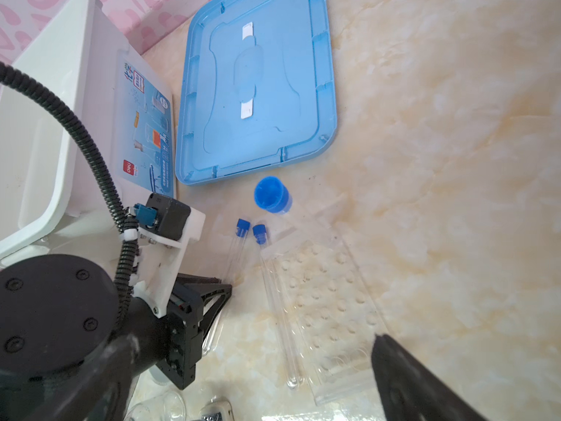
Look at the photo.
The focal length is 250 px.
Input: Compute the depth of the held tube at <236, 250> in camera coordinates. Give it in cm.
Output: I'd say 31.2 centimeters.
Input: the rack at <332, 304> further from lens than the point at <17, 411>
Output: Yes
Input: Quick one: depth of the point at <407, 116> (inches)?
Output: It's about 10.8 inches away.
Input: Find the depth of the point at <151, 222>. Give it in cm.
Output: Looks like 18.0 centimeters.
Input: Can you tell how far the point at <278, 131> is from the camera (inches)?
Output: That's 12.8 inches.
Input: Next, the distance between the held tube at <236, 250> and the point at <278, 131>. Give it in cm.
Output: Best guess: 15.3 centimeters.
